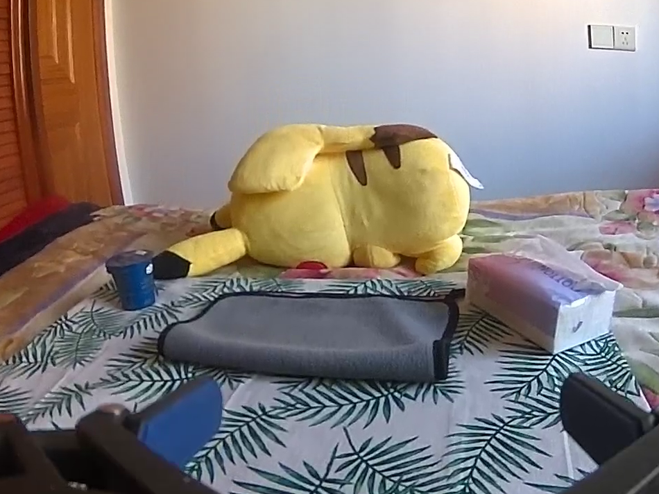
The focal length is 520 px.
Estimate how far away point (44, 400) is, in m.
0.402
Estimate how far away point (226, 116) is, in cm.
178.5
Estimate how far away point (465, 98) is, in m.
1.653
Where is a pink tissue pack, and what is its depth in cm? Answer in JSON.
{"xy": [558, 304], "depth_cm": 46.1}
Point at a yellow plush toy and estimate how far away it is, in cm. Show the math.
Pixel: (365, 195)
Endpoints: (314, 125), (317, 260)
Size in the image = √((317 − 314)² + (260 − 125)²) = 135 px
Physical size ≈ 21.1 cm
Depth = focal length × physical size ÷ size in the image = 520 × 21.1 ÷ 135 = 81.3 cm
